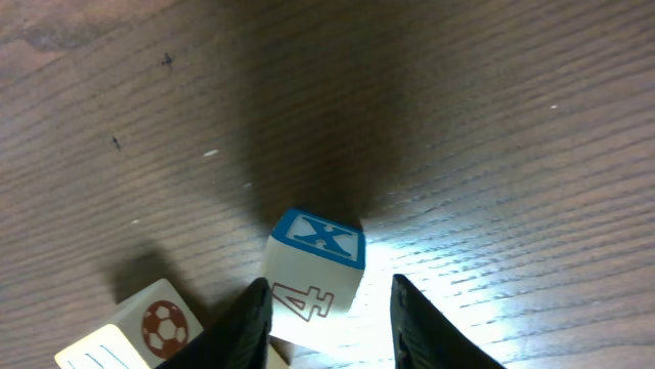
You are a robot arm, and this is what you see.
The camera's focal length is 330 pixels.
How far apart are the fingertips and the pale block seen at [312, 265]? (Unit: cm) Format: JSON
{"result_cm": 1.2}
